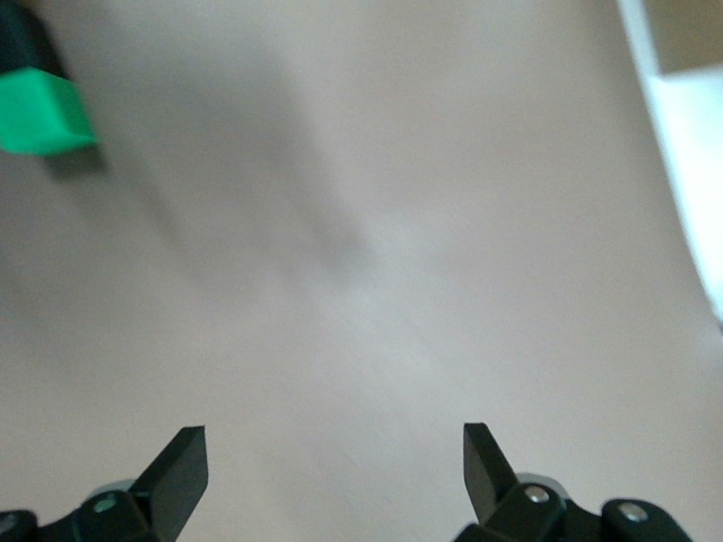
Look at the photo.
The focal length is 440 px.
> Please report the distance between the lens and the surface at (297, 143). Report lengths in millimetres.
It's 292 millimetres away.
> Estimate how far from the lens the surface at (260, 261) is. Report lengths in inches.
Around 12.0 inches.
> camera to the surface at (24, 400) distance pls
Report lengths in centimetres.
That's 29.8 centimetres.
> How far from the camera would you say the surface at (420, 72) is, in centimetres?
Somewhere near 29.4 centimetres.
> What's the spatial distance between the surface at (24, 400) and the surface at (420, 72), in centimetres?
About 35.2 centimetres.
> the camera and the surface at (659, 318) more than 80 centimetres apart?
No
